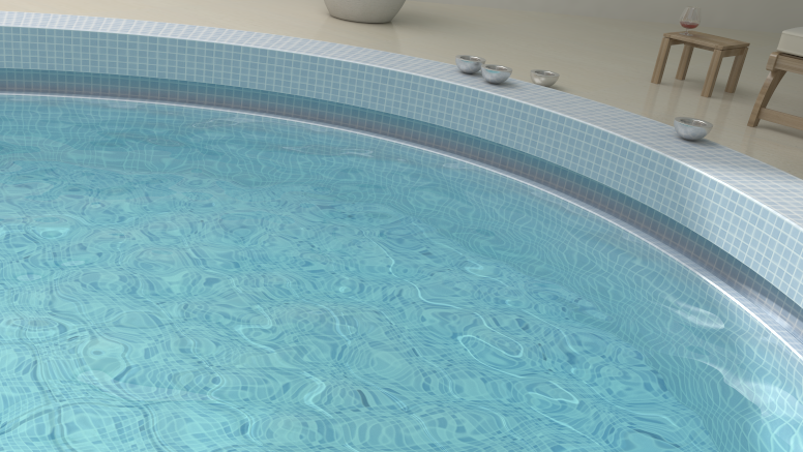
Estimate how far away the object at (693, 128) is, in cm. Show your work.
Edges: (674, 122), (711, 128)
Physical size: about 14.8 cm
Size in the image = sqrt((711 - 674)^2 + (128 - 122)^2) = 37 px
Focal length: about 920 px
Depth = focal length * physical size / size in the image = 920 * 14.8 / 37 = 368.0 cm
